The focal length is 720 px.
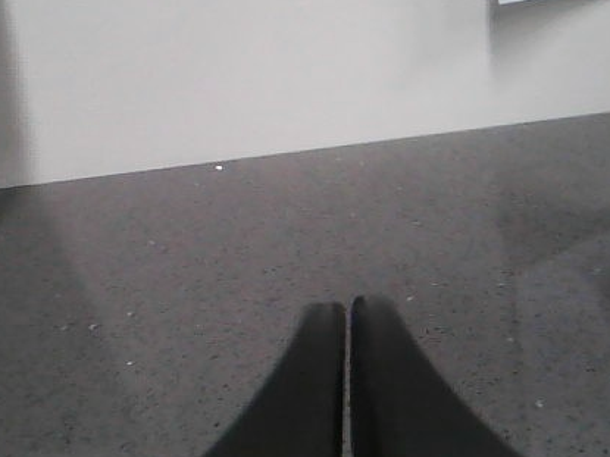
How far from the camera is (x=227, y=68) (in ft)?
2.036

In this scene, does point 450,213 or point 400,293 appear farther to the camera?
point 450,213

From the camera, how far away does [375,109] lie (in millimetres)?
637

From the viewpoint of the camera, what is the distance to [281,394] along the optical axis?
0.088m

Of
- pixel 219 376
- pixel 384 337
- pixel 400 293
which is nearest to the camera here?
pixel 384 337

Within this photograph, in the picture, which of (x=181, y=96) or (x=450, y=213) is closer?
(x=450, y=213)

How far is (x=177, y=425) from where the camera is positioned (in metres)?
0.321

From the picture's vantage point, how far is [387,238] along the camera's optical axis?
45.8 cm

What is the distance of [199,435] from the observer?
0.313 metres

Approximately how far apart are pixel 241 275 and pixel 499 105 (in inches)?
12.67

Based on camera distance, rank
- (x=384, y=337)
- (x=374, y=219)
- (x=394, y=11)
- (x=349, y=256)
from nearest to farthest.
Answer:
(x=384, y=337), (x=349, y=256), (x=374, y=219), (x=394, y=11)

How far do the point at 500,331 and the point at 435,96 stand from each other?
327mm

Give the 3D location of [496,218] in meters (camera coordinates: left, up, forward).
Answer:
(-0.125, 0.006, 0.467)

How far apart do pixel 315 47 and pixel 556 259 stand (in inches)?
11.82

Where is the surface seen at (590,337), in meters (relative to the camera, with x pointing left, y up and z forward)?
(-0.133, -0.050, 0.338)

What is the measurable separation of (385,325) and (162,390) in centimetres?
25.8

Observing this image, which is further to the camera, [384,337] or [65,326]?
[65,326]

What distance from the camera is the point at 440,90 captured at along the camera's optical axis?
24.79 inches

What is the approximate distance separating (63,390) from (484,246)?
0.241 m

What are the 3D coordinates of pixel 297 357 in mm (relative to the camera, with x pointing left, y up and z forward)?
(1, -17, 97)

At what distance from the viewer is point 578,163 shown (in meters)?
0.527

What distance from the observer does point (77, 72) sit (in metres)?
0.622

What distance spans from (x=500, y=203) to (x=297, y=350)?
409 mm
